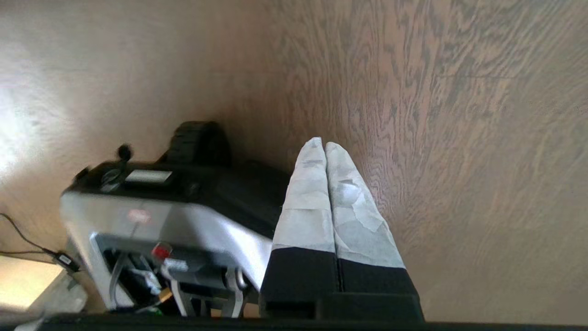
### Does pixel (x=461, y=233) or pixel (x=553, y=72) sit farther from the camera?
Between pixel (x=461, y=233) and pixel (x=553, y=72), the object deeper in the scene is pixel (x=461, y=233).

### Find the real distance, not the image one, between pixel (x=55, y=104) and pixel (x=553, y=72).
Taking depth into account, pixel (x=55, y=104) and pixel (x=553, y=72) are 96 centimeters apart.

### I want to know how far pixel (x=415, y=35) is from the camera.
Along the camera's viewing axis, pixel (x=415, y=35) is 44 centimeters out.

